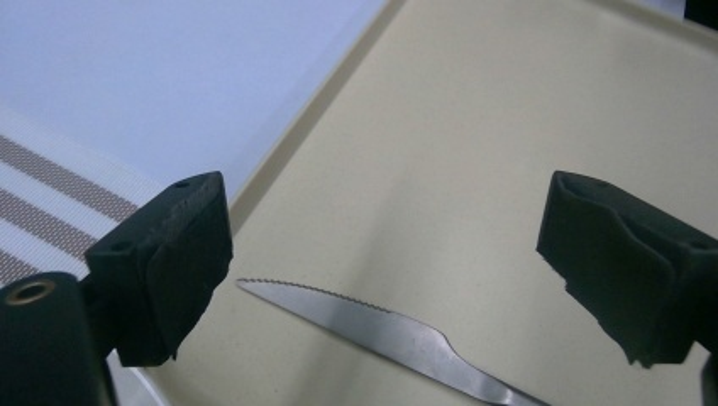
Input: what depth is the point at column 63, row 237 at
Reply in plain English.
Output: Looks like 17.2 centimetres.
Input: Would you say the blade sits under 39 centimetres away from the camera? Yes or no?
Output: Yes.
